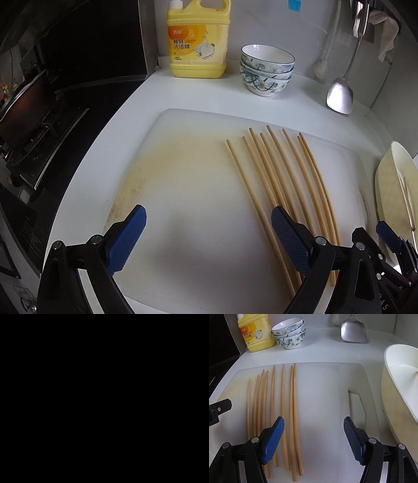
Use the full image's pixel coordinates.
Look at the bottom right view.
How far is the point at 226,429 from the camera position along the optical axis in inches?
6.68

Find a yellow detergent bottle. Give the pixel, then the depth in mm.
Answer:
[257, 329], 324 mm

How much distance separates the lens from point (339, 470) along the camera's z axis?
118mm

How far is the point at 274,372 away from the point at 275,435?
198 millimetres

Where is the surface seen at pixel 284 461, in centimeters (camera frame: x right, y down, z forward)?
(-4.0, 8.9, 12.9)

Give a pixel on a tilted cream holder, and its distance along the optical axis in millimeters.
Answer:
(396, 407), 109 millimeters

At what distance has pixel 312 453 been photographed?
0.137 m

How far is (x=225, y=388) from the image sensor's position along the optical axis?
25.8 centimetres

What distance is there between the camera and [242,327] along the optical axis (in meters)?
0.302

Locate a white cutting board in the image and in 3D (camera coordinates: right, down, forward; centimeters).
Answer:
(327, 388), at (2.7, -1.9, 20.6)

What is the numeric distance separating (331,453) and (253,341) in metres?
0.489

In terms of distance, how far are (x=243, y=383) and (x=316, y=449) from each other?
0.255 meters

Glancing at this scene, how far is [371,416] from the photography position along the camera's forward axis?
16.1cm

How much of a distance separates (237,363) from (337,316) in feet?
1.582

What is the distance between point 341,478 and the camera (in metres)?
0.110

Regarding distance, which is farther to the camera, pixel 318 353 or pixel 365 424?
pixel 318 353

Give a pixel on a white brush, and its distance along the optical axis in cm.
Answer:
(336,316), 32.7 cm

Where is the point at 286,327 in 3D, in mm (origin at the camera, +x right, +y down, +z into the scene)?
(-83, -218, 271)

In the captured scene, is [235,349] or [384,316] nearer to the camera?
[384,316]

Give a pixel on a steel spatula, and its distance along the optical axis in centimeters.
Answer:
(353, 330), 30.6 centimeters

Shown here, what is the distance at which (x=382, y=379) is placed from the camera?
16.8 cm

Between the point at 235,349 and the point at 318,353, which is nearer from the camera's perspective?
the point at 318,353
